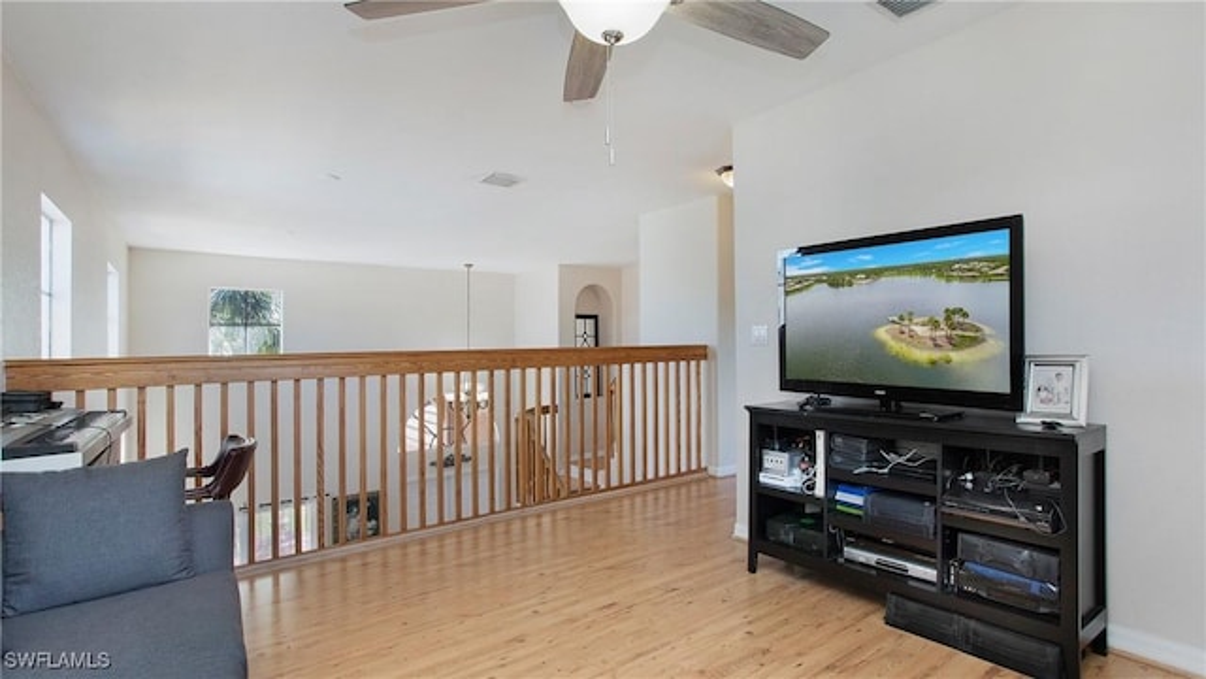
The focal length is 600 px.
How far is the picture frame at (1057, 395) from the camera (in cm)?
212.1
